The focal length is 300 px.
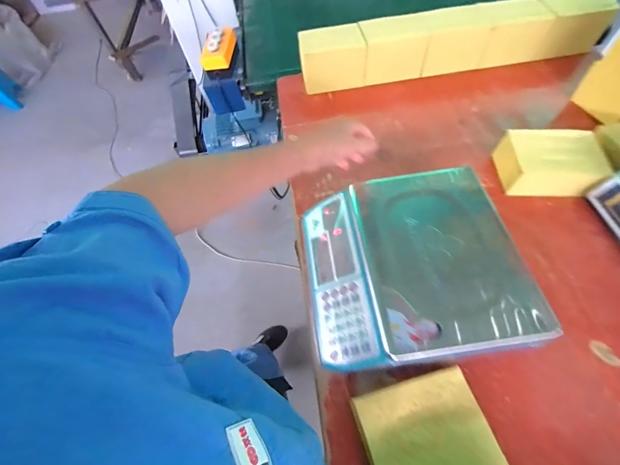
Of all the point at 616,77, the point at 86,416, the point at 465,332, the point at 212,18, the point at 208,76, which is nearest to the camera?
the point at 86,416

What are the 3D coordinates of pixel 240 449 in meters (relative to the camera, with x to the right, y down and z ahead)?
(-0.044, 0.137, 0.189)

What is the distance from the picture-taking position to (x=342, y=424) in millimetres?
435

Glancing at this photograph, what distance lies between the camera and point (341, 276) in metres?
0.49

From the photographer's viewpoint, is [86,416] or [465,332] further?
[465,332]

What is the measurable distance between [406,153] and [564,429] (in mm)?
537

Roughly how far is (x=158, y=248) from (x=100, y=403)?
0.457 ft

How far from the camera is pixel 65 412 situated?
0.447 ft

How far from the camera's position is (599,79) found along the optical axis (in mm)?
655

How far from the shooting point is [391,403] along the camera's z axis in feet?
1.37

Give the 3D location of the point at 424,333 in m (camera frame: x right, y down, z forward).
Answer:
(0.151, 0.134, 0.395)

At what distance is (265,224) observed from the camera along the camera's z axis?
1.41m

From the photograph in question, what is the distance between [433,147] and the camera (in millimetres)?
678

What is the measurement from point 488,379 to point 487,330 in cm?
10.4

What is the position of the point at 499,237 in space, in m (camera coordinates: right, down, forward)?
(0.279, 0.007, 0.441)

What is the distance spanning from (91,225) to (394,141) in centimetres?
61.7

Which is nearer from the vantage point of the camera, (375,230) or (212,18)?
(375,230)

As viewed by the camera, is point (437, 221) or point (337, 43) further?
point (337, 43)

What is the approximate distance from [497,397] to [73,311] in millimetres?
532

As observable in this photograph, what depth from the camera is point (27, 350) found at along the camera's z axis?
0.455 feet

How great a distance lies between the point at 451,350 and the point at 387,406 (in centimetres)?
12.1

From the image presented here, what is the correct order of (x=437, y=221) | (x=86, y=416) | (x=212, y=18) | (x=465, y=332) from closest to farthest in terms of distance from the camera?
(x=86, y=416) → (x=465, y=332) → (x=437, y=221) → (x=212, y=18)

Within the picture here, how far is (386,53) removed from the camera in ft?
2.52
